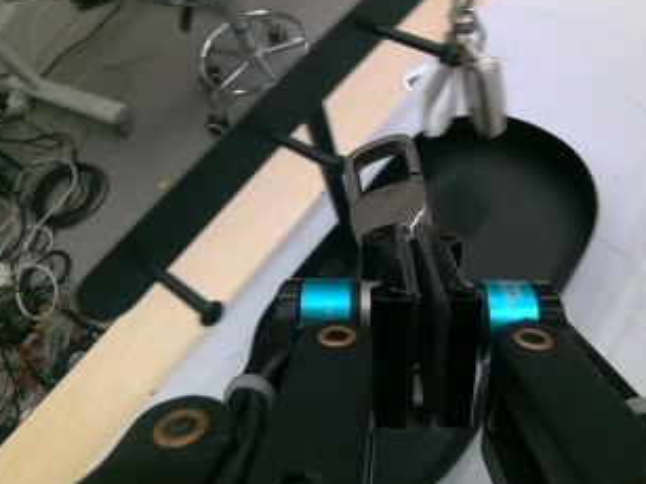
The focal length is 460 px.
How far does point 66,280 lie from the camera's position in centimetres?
121.6

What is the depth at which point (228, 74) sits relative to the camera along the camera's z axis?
1.34 m

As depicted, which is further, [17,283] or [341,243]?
[17,283]

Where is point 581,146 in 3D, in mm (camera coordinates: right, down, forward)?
(205, -76, 344)

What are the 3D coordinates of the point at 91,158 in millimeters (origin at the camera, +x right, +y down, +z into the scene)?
(-673, -243, 1399)

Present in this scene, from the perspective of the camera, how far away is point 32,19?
1813 millimetres

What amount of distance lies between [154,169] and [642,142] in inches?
48.32

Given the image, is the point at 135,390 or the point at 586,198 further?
the point at 135,390

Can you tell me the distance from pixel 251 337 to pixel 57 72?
1661mm

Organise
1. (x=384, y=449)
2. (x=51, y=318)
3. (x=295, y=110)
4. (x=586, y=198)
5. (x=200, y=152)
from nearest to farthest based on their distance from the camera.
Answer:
1. (x=295, y=110)
2. (x=384, y=449)
3. (x=586, y=198)
4. (x=51, y=318)
5. (x=200, y=152)

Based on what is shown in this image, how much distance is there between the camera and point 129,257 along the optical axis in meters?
0.16

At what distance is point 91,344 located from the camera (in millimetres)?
1110

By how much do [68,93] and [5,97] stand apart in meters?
0.29

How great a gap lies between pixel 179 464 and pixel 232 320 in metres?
0.31

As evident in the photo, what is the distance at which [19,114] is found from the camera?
1.55m

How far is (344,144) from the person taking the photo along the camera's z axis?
426 millimetres

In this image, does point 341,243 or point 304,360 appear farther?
point 341,243

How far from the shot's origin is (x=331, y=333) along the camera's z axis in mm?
72

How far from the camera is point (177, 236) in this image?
0.567ft

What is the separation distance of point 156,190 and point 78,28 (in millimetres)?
870

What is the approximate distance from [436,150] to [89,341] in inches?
40.40

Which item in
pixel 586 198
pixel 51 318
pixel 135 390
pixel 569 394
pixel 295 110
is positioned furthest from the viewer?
pixel 51 318

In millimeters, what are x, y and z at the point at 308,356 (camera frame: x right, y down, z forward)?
(-2, 17, 67)
